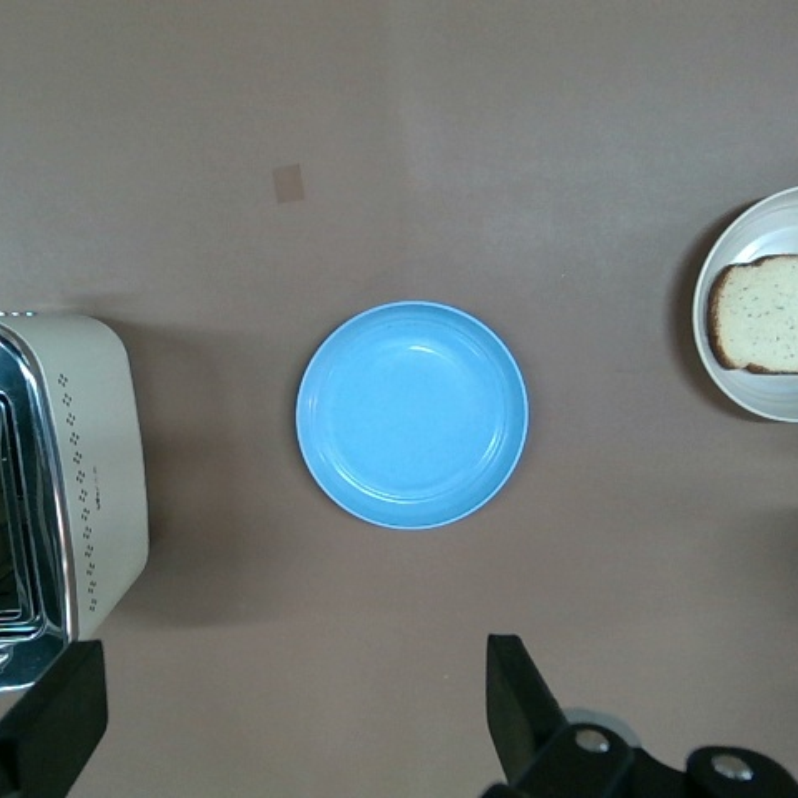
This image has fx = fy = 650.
Q: If you cut the photo in half but wanted to keep the toaster, which half would you keep, left or right?
A: left
Q: If we cropped this photo down to only its right half, would the toaster still be in it?
A: no
